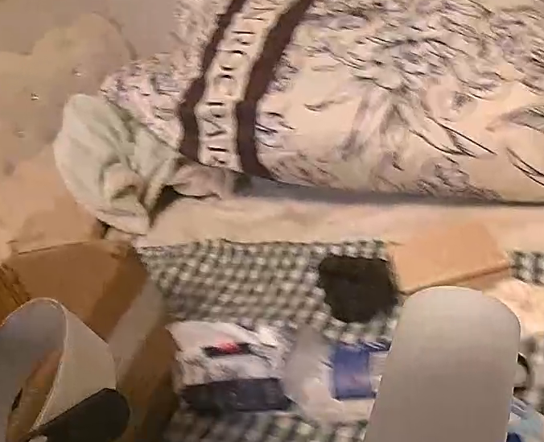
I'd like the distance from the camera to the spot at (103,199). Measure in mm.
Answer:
Approximately 755mm
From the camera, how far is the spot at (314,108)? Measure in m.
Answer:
Approximately 0.543m
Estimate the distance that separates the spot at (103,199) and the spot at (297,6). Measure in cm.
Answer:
Approximately 39.7cm
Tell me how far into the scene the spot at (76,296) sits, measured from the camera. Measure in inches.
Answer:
Approximately 19.2in
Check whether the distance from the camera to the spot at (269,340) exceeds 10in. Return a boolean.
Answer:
True
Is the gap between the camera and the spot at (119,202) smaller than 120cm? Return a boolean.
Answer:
True
